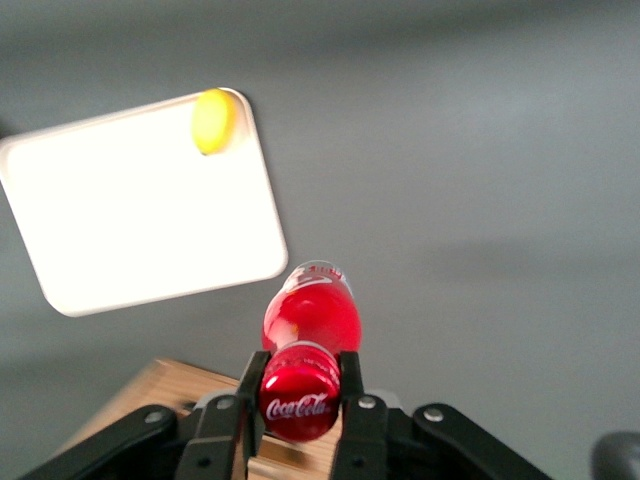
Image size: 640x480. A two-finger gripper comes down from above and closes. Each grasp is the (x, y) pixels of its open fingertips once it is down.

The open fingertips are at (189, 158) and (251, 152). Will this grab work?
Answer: No

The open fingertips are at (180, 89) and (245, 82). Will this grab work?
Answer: No

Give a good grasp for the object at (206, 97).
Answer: [[209, 88], [224, 157]]

